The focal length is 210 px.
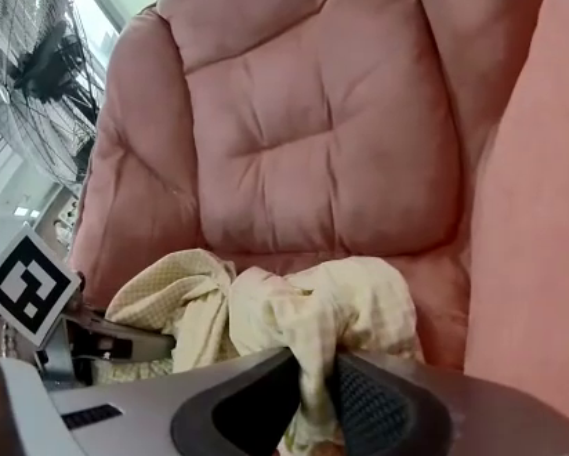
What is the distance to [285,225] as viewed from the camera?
258 mm

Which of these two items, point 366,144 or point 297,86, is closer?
point 366,144

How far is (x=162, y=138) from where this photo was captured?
11.99 inches

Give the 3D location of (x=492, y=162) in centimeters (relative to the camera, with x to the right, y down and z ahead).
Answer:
(12.3, -4.3, 8.7)

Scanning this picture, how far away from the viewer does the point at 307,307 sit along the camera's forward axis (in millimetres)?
100

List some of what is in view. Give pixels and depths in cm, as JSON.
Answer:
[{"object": "cloth", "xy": [312, 342], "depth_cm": 9.1}]

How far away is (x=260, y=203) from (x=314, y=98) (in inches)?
5.57

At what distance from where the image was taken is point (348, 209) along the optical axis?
19.6 cm

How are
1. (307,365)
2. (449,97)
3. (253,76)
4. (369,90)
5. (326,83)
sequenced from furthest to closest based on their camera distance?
1. (253,76)
2. (326,83)
3. (369,90)
4. (449,97)
5. (307,365)

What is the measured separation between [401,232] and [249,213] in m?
0.19

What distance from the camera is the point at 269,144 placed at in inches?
10.22

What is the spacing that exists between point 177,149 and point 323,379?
14.10 inches

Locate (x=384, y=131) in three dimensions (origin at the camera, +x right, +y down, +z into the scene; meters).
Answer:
(0.082, -0.082, 0.155)

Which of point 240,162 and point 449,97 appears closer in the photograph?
point 449,97

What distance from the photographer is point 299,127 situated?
22.9 cm

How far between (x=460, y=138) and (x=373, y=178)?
0.257 feet

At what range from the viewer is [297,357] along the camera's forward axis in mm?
90

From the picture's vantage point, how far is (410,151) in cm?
14.3
